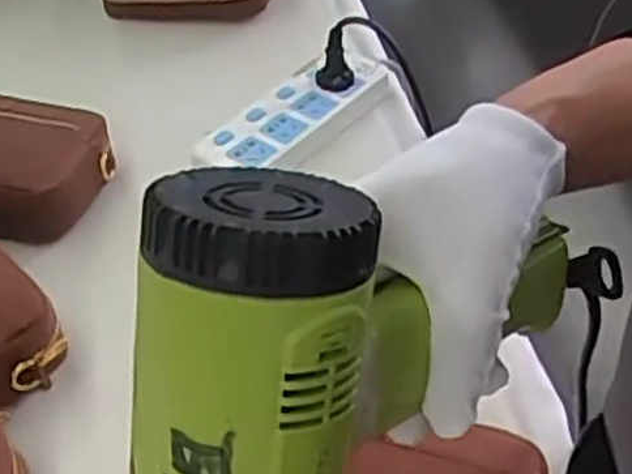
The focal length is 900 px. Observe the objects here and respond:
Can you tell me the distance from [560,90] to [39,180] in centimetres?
44.5

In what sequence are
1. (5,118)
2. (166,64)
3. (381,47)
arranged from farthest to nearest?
(166,64), (381,47), (5,118)

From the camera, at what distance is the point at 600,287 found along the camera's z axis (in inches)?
15.91

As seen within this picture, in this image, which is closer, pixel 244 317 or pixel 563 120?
pixel 244 317

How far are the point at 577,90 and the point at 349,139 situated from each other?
451mm

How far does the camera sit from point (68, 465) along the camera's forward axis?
0.564 metres

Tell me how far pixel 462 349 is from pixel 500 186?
6.0 centimetres

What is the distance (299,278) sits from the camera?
23.8 centimetres

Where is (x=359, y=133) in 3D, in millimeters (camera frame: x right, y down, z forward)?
(39, -93, 816)

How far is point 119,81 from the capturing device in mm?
971

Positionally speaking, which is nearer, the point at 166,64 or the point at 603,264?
the point at 603,264

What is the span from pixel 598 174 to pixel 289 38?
640mm

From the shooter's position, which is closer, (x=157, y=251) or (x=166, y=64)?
(x=157, y=251)

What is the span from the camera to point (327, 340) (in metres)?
0.249

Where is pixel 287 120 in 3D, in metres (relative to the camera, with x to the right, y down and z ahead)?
(-0.024, -0.099, 0.773)

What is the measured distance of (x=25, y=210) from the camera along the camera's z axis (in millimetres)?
685

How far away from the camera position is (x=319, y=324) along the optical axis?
24.5 centimetres

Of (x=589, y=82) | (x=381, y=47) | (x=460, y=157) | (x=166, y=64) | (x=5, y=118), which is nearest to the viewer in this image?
(x=460, y=157)

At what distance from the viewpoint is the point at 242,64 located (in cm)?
96.5

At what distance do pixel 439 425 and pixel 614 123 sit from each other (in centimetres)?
14.4

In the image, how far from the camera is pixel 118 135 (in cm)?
100.0

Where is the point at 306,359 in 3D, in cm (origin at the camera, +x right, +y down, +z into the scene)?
(-0.3, 3.4, 24.7)

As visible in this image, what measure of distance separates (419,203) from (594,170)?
10.1cm
